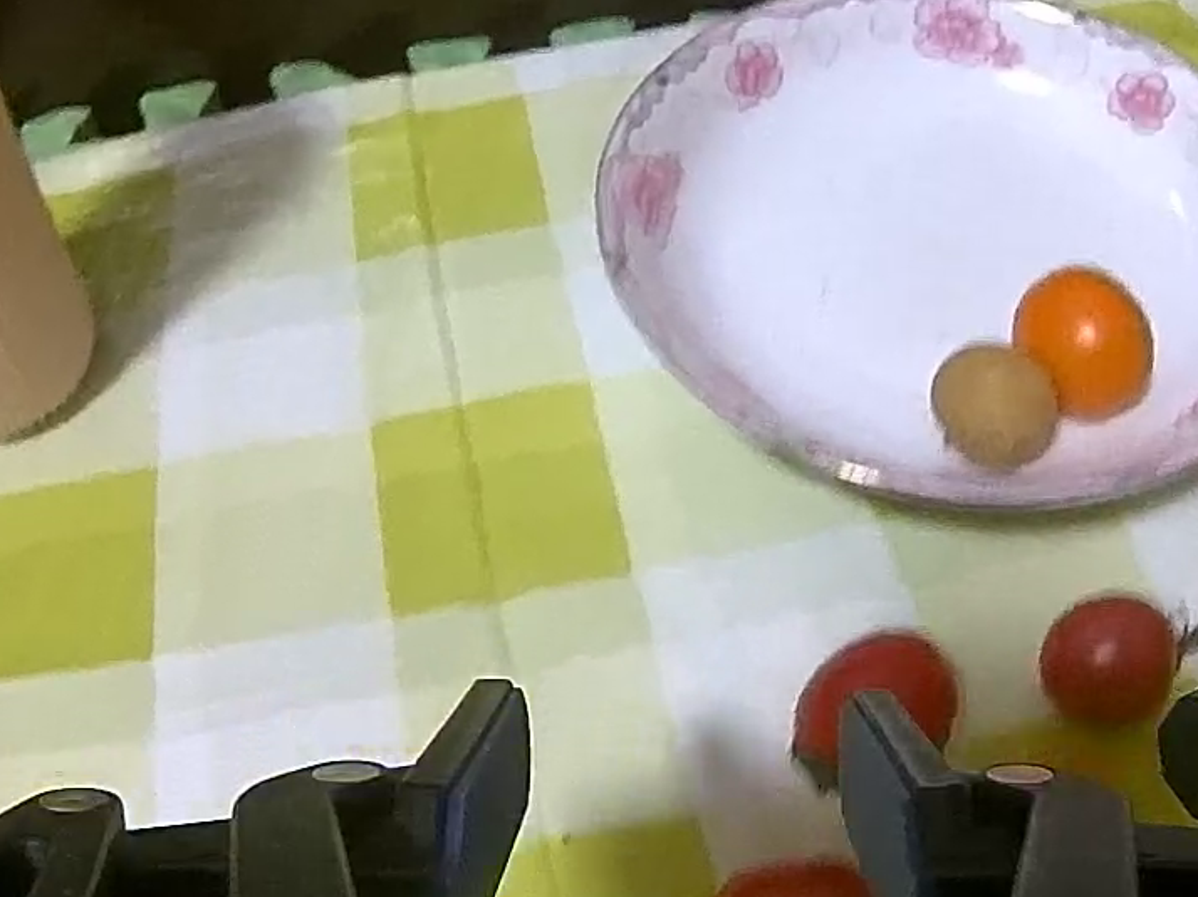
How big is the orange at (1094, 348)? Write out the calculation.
Physical span ≈ 3.6 cm
Endpoints: (1043, 277), (1134, 404)
Apparent span = √((1134 − 1043)² + (404 − 277)²) = 156 px
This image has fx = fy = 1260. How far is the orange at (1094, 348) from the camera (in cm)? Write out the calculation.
Distance from the camera = focal length × physical span / apparent span = 1260 × 3.6 / 156 = 29.1 cm
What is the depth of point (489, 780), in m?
0.12
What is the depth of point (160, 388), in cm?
30.9
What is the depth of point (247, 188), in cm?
35.3
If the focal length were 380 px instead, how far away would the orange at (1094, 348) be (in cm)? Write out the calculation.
Distance from the camera = focal length × physical span / apparent span = 380 × 3.6 / 156 = 8.8 cm
